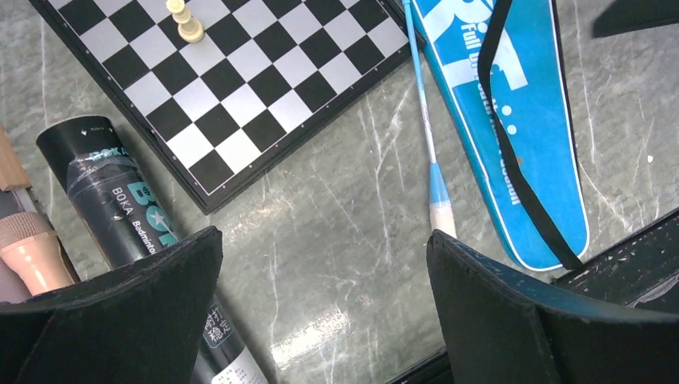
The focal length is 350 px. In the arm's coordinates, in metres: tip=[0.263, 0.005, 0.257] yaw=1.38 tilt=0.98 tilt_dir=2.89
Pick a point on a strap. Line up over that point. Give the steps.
Strap: pixel (538, 215)
Where the gripper would land: (313, 228)
Gap right in the picture ≈ 0.264 m
Gap up in the picture ≈ 0.018 m
Picture right, in the arm's axes = (cos(yaw), sin(yaw)) = (cos(1.38), sin(1.38)) = (0.190, 0.982)
Picture up, in the arm's axes = (-sin(yaw), cos(yaw)) = (-0.982, 0.190)
Move = gap right × picture right + gap up × picture up = 0.264 × (0.190, 0.982) + 0.018 × (-0.982, 0.190) = (0.032, 0.263) m
New position = tip + move = (0.263, 0.005) + (0.032, 0.263) = (0.295, 0.268) m
Distance to move = √(0.032² + 0.263²) = 0.265 m
Lined up before the move (within 0.02 m)? 0.265 ≥ 0.02, so no
